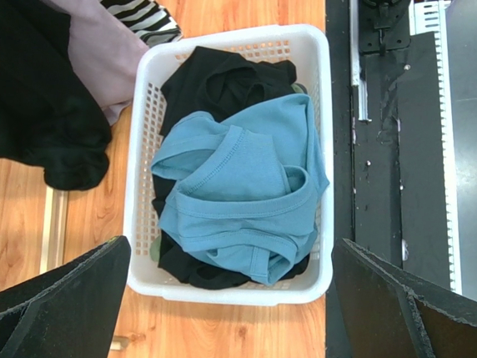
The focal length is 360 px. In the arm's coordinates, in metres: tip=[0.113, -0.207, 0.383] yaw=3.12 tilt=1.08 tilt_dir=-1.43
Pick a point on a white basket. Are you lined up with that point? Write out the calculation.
White basket: pixel (273, 43)
Going straight down, the gripper lands at: (305, 263)
Error right in the picture ≈ -0.031 m
Error up in the picture ≈ 0.287 m
Picture right, in the arm's axes = (cos(yaw), sin(yaw)) = (cos(3.12), sin(3.12)) = (-1.000, 0.022)
Picture up, in the arm's axes = (-sin(yaw), cos(yaw)) = (-0.022, -1.000)
Move = error right × picture right + error up × picture up = -0.031 × (-1.000, 0.022) + 0.287 × (-0.022, -1.000) = (0.025, -0.288) m
New position = tip + move = (0.113, -0.207) + (0.025, -0.288) = (0.138, -0.495) m
Length of the move = √(0.025² + (-0.288)²) = 0.289 m
Lined up (within 0.02 m)? 0.289 ≥ 0.02, so no
